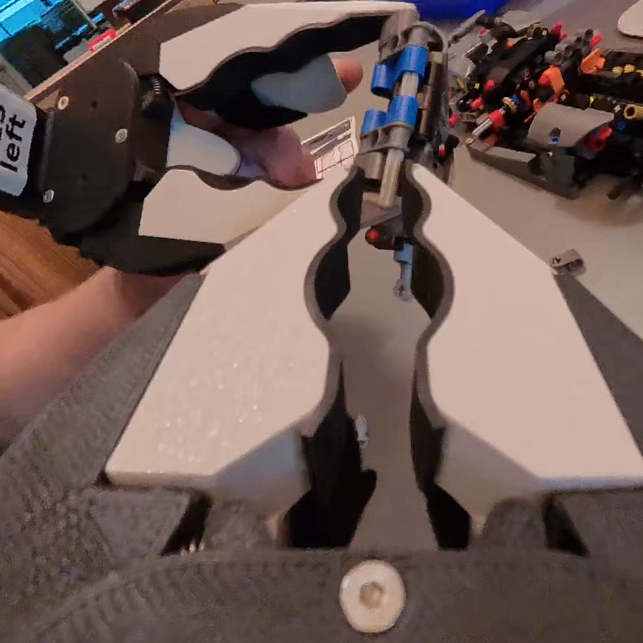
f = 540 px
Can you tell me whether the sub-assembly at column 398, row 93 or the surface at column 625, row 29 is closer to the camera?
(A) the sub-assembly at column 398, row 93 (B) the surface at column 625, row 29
A

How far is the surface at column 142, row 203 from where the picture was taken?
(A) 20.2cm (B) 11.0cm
A

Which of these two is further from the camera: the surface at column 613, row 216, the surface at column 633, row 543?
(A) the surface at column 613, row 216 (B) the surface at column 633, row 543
A

